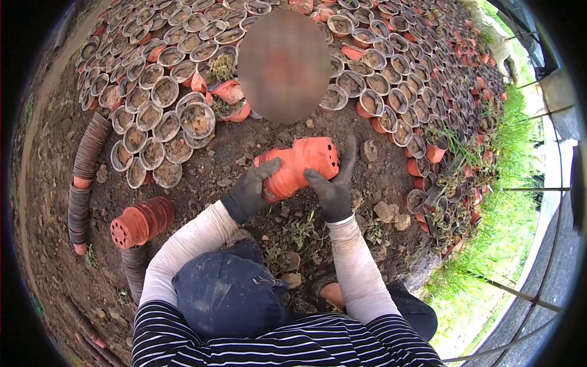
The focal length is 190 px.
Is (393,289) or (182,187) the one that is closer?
(393,289)

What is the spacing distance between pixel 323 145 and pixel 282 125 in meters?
0.28

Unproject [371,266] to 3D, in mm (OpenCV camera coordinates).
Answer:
(148, 155, 332)

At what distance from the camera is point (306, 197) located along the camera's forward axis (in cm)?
53.0

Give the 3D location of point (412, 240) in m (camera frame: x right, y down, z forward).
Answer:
(0.545, 0.246, 0.744)

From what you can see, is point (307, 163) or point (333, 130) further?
point (333, 130)

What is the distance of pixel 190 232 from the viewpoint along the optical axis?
280mm

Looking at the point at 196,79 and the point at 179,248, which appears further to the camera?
the point at 196,79

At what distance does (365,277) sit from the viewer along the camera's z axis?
0.33 metres

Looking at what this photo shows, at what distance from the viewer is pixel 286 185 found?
1.148ft

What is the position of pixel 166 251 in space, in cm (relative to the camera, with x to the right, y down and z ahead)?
(-22.3, 10.8, 25.3)

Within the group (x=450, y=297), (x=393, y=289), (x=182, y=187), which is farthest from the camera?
(x=450, y=297)

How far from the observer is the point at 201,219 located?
298mm

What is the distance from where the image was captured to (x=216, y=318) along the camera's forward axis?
15.4cm

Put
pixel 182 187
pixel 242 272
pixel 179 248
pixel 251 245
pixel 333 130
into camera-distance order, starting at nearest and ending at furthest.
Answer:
1. pixel 242 272
2. pixel 179 248
3. pixel 251 245
4. pixel 182 187
5. pixel 333 130

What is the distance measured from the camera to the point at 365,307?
0.912 ft

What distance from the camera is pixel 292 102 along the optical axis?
0.52m

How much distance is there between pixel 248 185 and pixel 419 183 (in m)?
0.68

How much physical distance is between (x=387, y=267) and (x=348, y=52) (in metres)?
0.81

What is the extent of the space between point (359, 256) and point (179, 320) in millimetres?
326

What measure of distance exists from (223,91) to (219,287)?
0.45m

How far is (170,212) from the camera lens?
0.49 m

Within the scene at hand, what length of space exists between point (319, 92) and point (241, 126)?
0.855 ft
